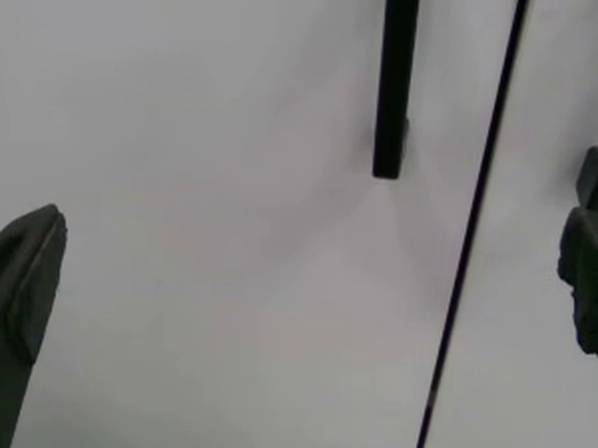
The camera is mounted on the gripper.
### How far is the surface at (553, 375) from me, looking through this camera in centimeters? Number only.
32.0

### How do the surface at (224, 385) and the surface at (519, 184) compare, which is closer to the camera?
surface at (519, 184)

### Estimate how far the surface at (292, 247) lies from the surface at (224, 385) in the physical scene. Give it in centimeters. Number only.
12.3

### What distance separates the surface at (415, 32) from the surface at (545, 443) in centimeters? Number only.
25.0

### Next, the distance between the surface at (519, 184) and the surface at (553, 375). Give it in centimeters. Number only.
11.5

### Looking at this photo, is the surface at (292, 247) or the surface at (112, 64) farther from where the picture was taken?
surface at (292, 247)

